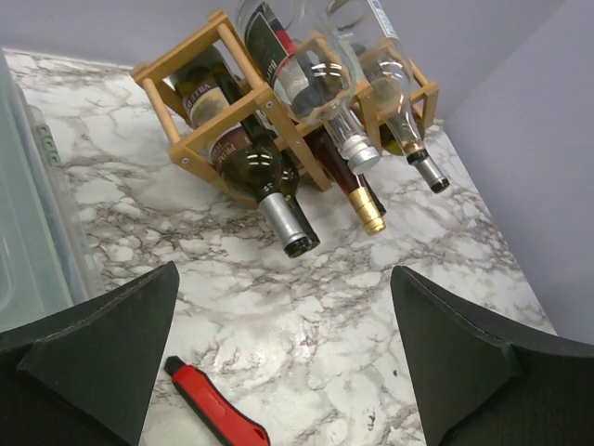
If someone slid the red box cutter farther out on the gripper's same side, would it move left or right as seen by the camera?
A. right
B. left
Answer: B
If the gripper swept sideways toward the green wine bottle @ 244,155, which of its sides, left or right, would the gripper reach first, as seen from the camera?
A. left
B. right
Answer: B
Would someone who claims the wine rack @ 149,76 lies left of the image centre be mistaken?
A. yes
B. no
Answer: B
